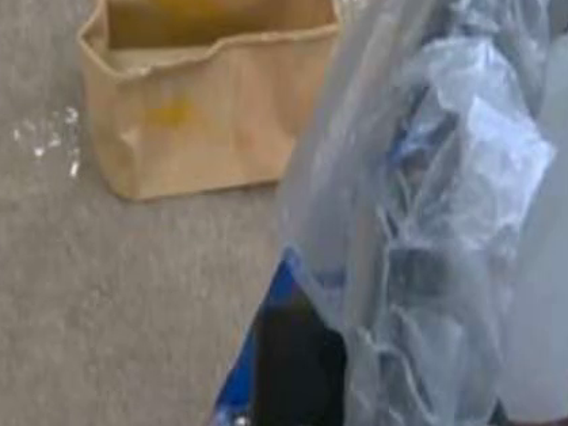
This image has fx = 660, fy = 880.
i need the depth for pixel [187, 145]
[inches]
17.5 inches

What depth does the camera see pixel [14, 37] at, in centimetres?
45.4 centimetres

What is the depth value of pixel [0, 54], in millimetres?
446 millimetres

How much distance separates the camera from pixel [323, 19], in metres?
0.465 metres

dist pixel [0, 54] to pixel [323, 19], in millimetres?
215 millimetres

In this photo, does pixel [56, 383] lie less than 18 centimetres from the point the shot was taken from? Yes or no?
no

